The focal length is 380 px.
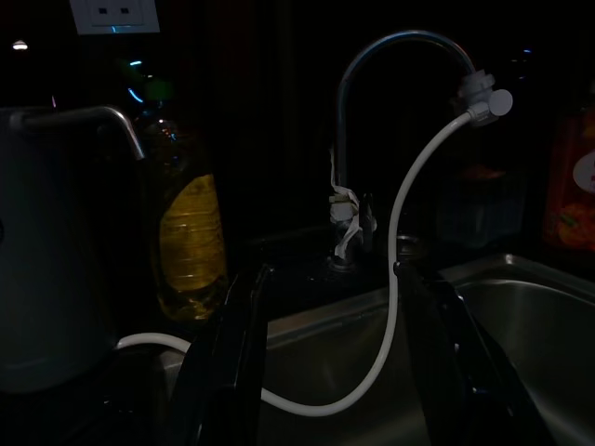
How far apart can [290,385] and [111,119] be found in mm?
352

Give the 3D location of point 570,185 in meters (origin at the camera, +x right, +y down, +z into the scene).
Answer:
(0.382, -0.046, 0.532)

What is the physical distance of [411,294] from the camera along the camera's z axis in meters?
0.09

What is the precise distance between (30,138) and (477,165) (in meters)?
0.60

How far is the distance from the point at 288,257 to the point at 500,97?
33.2 cm

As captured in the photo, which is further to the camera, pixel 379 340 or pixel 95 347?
pixel 379 340

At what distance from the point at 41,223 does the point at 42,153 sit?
57mm

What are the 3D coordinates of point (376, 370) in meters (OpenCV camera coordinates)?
(0.093, 0.188, 0.463)

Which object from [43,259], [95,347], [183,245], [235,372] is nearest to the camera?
[235,372]

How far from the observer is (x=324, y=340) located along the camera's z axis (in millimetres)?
464

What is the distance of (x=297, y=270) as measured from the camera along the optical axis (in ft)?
1.77

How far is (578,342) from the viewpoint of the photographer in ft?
1.59

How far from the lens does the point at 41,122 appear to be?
0.932ft

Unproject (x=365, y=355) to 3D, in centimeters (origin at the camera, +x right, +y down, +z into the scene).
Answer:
(8.4, 17.9, 49.1)

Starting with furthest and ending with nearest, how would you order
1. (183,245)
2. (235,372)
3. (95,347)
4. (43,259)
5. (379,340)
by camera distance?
(379,340) → (183,245) → (95,347) → (43,259) → (235,372)

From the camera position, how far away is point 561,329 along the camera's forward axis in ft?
1.65

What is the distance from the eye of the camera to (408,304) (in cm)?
9.4

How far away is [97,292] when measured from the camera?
1.204 feet

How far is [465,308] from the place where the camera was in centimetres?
7.9

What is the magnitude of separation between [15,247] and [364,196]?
34.9 centimetres

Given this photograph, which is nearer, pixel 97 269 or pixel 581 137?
pixel 97 269

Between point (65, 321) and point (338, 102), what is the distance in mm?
370
